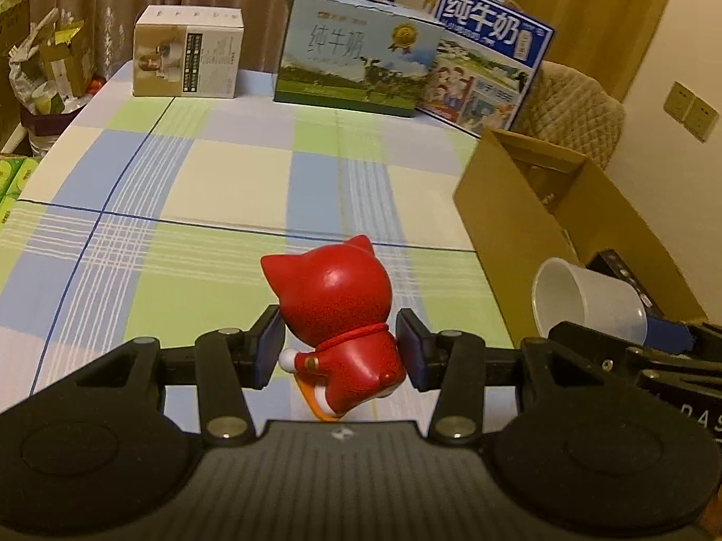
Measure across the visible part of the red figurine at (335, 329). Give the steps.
Actual size ~ 6.2 cm
Edges: (320, 246), (351, 409)
Size in pixels = sqrt((351 - 320)**2 + (409 - 246)**2) = 166 px
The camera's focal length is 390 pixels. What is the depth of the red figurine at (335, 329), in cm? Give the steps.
Distance = focal length * actual size / size in pixels = 390 * 6.2 / 166 = 14.6 cm
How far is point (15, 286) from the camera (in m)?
0.279
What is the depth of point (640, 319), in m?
0.164
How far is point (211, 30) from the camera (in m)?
0.540
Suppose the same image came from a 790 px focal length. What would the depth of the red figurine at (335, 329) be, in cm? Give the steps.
Distance = focal length * actual size / size in pixels = 790 * 6.2 / 166 = 29.5 cm
